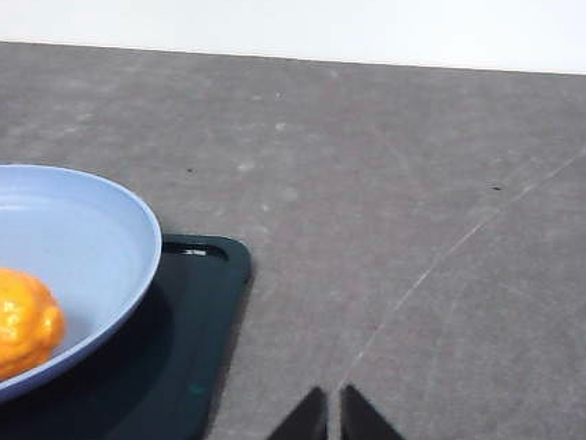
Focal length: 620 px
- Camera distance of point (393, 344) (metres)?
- 0.305 m
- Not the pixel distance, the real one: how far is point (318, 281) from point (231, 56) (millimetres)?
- 413 mm
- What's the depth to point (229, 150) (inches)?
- 19.4 in
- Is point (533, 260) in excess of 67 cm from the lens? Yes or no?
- no
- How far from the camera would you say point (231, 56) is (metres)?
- 0.695 m
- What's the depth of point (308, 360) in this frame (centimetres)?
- 29.6 cm
